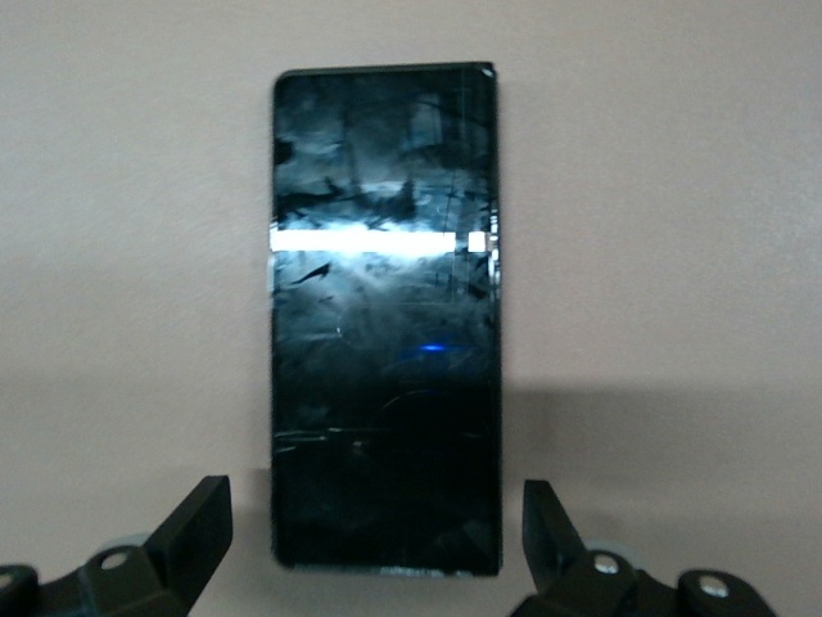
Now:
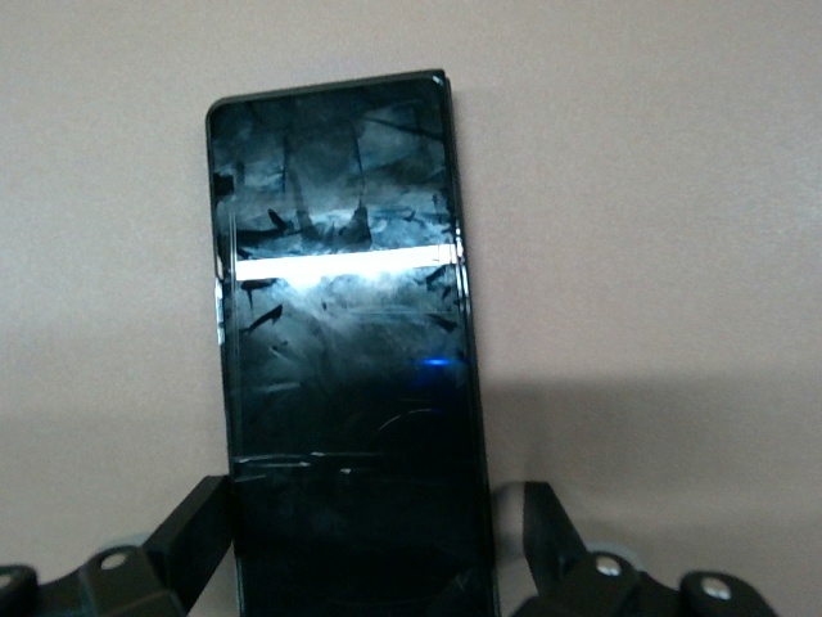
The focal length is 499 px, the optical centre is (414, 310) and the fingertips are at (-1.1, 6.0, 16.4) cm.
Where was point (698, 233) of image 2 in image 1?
[705, 231]
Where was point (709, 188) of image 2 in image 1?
[720, 191]
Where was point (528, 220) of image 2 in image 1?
[555, 206]
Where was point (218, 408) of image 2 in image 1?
[262, 352]
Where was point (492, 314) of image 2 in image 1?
[516, 288]
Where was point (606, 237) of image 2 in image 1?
[624, 228]
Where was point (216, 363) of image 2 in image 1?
[263, 311]
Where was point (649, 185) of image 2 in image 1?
[666, 184]
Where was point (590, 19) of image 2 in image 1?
[627, 27]
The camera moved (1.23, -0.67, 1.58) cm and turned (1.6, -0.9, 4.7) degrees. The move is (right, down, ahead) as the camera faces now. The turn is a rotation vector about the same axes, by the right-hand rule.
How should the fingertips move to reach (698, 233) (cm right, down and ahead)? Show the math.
In image 1: (705, 231)
Lens distortion: small, but the point shifts too little to triangulate reliably
Estimated depth ≈ 14.4 cm
Right of the camera = (x - centre x) · depth / focal length = (698 - 414) · 14.4 / 499 = 8.2 cm
Down from the camera = (y - centre y) · depth / focal length = (233 - 310) · 14.4 / 499 = -2.2 cm
From the fingertips = (right, down, depth) - fingertips = (8.2, -2.2, 14.4) - (-1.1, 6.0, 16.4) = (9.3, -8.2, -2.0) cm
Between the fingers? no
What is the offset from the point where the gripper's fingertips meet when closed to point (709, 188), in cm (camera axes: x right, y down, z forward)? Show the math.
In image 1: (720, 191)
Lens distortion: small
Corrected for the turn = (720, 191) rotated by (-1.6, 0.9, -4.7) degrees = (718, 180)
Disparity in x = 718 - 709 = 9 px, too small to triangulate
Estimated depth ≈ 14.4 cm
Right of the camera = (x - centre x) · depth / focal length = (709 - 414) · 14.4 / 499 = 8.5 cm
Down from the camera = (y - centre y) · depth / focal length = (188 - 310) · 14.4 / 499 = -3.5 cm
From the fingertips = (right, down, depth) - fingertips = (8.5, -3.5, 14.4) - (-1.1, 6.0, 16.4) = (9.6, -9.5, -2.0) cm
Between the fingers? no
